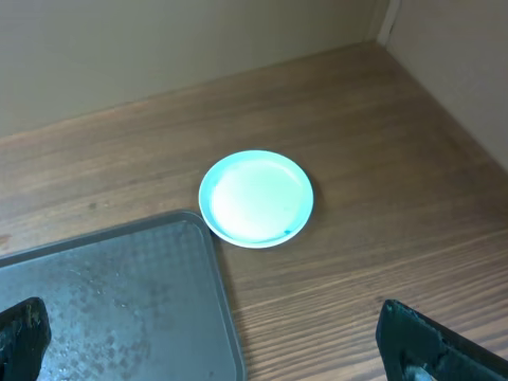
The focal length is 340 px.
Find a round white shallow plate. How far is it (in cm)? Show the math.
Position in the image: (254, 188)
Edges: (199, 199), (312, 199)
Apparent size = 312 - 199 = 113 px
Actual size ≈ 18.6 cm
Depth = focal length * actual size / apparent size = 340 * 18.6 / 113 = 56.0 cm
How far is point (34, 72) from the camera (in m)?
0.66
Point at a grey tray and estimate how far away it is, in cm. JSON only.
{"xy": [125, 280], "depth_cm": 53.3}
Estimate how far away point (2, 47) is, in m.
0.61
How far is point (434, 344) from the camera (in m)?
0.07
